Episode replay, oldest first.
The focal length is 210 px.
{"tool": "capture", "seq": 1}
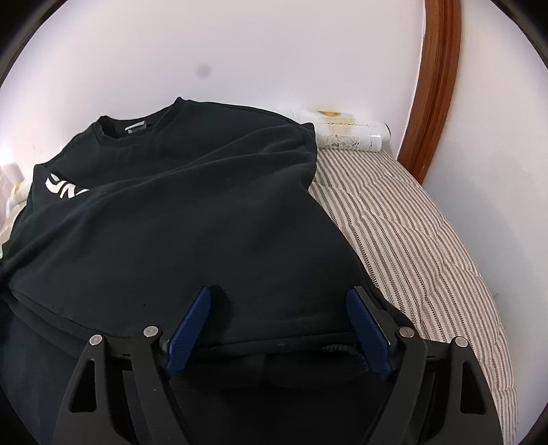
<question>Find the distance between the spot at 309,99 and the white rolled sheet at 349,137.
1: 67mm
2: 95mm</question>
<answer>2</answer>
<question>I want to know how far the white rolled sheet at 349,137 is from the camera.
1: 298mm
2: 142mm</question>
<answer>1</answer>
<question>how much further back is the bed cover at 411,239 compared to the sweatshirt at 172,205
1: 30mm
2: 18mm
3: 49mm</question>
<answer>1</answer>
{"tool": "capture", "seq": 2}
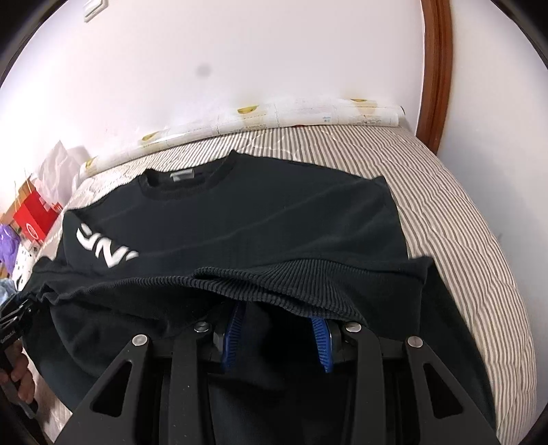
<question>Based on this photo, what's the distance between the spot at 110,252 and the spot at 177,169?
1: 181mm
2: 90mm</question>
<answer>1</answer>
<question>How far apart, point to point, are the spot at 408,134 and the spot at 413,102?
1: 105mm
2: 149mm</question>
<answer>1</answer>
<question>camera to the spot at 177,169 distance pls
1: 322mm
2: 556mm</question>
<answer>1</answer>
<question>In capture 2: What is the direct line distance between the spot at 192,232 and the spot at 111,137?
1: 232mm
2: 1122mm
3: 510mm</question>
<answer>3</answer>
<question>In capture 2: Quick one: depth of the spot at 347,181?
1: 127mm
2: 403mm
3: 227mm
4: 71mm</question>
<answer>3</answer>
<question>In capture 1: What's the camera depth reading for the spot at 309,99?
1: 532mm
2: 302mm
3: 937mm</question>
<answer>2</answer>
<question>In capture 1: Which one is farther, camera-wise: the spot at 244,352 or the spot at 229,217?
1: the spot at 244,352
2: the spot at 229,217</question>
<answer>2</answer>
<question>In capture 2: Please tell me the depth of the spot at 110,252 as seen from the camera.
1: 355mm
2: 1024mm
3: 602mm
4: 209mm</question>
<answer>4</answer>
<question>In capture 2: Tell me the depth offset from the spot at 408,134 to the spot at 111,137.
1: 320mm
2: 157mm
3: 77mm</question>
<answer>3</answer>
